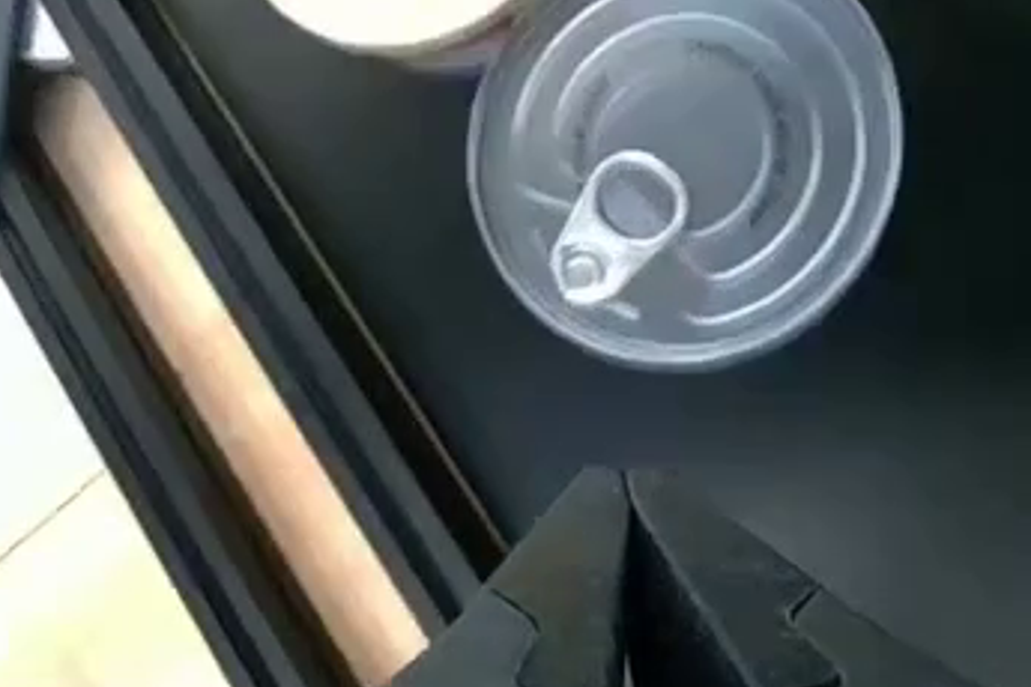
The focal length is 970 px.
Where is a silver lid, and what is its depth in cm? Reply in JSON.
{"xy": [685, 129], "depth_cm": 19.6}
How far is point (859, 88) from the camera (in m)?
0.19
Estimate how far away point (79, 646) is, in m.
0.28
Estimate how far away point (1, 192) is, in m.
0.27
